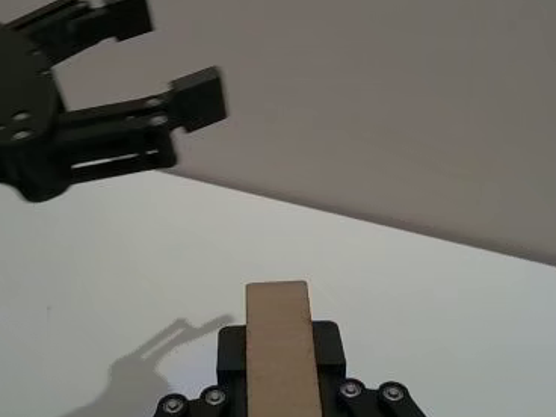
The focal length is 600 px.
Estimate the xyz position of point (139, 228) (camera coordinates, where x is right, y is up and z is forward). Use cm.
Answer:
(-12.0, -1.8, 51.6)

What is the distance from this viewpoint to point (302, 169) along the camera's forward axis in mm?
513

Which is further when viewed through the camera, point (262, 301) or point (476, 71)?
point (476, 71)

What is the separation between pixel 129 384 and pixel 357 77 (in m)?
0.262

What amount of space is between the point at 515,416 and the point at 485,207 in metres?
0.158

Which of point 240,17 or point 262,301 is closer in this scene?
point 262,301

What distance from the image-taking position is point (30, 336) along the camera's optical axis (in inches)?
16.49

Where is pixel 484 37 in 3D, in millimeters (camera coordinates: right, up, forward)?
(127, 106, 366)

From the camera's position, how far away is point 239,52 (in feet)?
1.571

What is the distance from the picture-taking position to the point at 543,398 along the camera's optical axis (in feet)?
1.100

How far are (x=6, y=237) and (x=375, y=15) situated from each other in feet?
1.216

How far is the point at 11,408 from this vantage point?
0.367 metres

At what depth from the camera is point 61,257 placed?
1.620 ft

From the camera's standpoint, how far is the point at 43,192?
7.80 inches

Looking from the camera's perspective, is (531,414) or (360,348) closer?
(531,414)

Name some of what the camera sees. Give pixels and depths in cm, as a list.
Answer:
- stamp [277, 370]: 15.2 cm

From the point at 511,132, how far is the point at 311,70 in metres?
0.150

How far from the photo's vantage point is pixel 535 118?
1.242 ft
